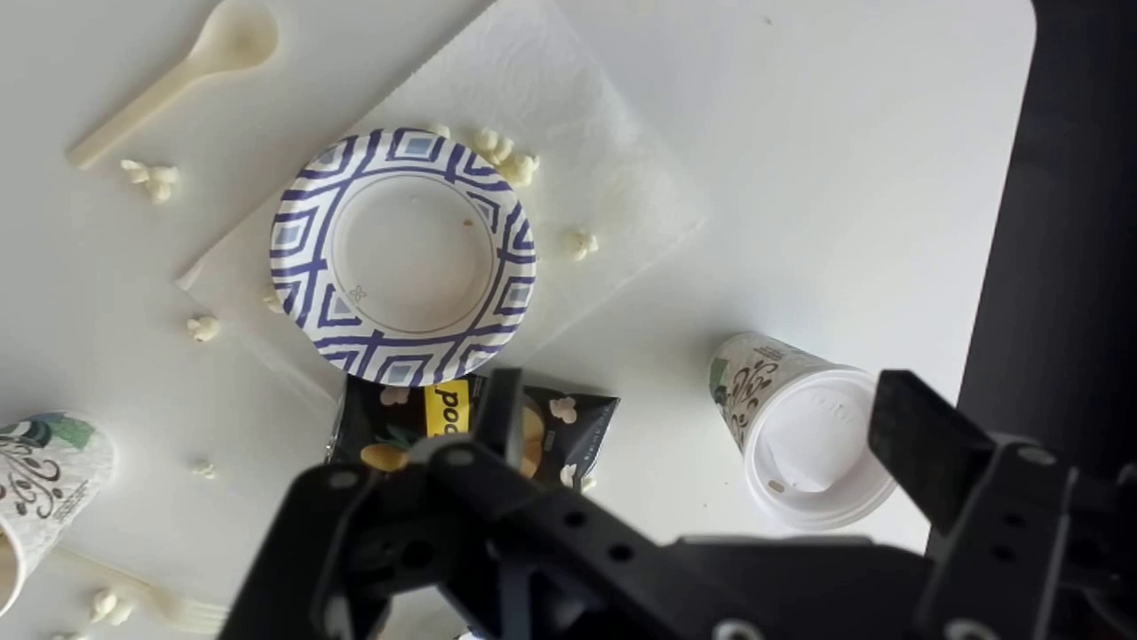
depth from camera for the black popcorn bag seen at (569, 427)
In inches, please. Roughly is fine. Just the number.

17

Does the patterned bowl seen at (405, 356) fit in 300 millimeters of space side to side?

Yes.

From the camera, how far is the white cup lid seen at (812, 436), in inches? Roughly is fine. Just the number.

14

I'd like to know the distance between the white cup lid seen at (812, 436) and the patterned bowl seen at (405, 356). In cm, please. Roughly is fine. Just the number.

24

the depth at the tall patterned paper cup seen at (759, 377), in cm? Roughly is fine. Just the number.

37

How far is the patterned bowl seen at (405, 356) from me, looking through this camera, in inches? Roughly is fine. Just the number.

16

